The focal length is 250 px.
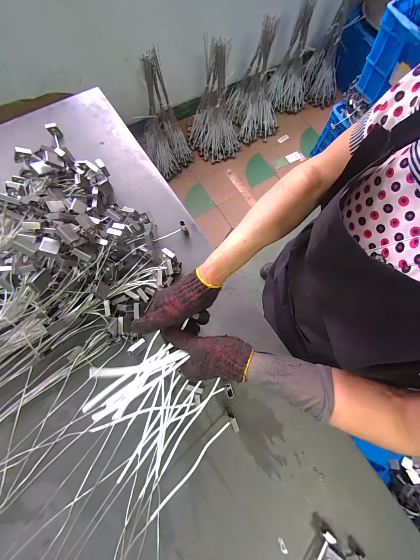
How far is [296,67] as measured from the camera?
1430 millimetres

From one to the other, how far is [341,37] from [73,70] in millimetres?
1434

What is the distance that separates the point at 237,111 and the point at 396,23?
2.994 feet

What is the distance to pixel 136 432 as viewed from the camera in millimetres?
481

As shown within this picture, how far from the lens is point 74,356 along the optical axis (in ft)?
1.69

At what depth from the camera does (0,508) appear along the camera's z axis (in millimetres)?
470

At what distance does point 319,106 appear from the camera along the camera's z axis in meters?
1.59

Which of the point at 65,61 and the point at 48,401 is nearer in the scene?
the point at 48,401

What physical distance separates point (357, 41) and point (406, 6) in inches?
25.01

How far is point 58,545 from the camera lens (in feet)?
1.47

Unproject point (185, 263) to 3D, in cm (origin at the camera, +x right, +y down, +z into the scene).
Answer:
(-5.7, -4.6, 59.8)

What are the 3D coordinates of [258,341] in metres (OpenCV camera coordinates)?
(0.104, 0.125, 0.530)

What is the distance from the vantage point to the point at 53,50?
3.347ft

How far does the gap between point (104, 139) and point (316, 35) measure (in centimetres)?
150.9

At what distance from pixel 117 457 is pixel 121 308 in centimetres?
26.2

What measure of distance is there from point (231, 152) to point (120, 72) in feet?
2.37

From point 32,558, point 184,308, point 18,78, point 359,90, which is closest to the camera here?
point 184,308

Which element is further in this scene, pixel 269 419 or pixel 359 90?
pixel 359 90

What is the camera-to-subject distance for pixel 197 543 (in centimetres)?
47.2

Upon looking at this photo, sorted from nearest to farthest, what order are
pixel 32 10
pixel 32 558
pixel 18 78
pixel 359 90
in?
pixel 32 558
pixel 32 10
pixel 359 90
pixel 18 78

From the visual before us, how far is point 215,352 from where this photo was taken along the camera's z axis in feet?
1.21

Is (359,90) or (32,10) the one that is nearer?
(32,10)

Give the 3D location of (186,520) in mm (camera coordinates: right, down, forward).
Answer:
(-38, 418, 474)
